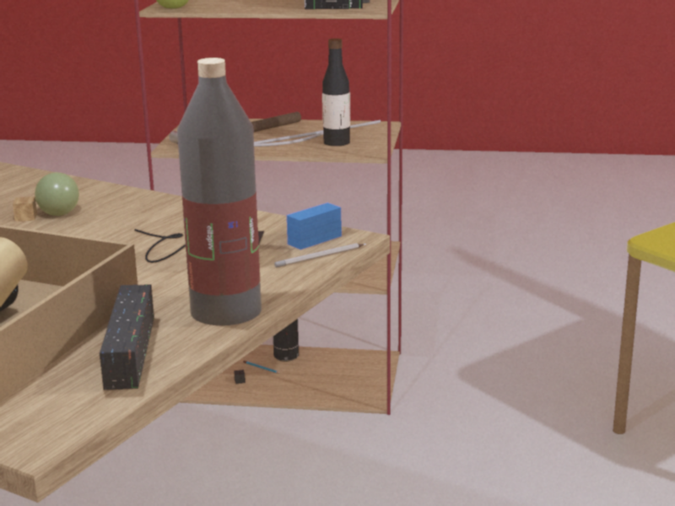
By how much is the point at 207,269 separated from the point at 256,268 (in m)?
0.06

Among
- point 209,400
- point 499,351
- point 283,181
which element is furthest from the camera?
point 283,181

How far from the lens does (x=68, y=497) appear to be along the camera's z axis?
7.406 feet

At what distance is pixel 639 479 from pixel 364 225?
5.361 ft

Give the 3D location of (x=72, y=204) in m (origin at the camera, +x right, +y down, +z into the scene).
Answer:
(-0.403, -0.074, 1.664)

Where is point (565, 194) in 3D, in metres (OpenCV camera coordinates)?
(0.835, -0.214, 3.988)

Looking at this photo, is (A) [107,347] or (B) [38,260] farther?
(B) [38,260]

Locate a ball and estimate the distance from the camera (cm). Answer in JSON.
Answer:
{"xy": [56, 194], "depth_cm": 164.2}

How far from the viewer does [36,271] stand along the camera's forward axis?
142.8 centimetres

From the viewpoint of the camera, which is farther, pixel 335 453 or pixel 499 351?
pixel 499 351

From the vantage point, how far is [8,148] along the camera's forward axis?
4.67 m

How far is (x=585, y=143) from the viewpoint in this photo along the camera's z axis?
4442 millimetres

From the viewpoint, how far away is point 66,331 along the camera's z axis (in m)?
1.25

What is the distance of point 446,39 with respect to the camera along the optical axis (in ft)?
14.30

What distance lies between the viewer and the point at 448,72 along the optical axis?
4410 millimetres

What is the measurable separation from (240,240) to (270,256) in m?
0.24

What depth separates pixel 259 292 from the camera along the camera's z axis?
4.367 ft

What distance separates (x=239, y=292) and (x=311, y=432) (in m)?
1.24
